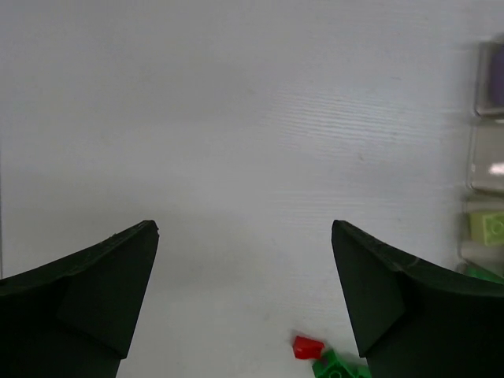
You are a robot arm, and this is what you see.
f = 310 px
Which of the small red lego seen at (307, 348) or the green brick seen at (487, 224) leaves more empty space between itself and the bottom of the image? The green brick.
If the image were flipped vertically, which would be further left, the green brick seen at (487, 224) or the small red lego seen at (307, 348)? The small red lego.
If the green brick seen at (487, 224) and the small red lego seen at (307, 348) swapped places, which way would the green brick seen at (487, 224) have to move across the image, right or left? Left.
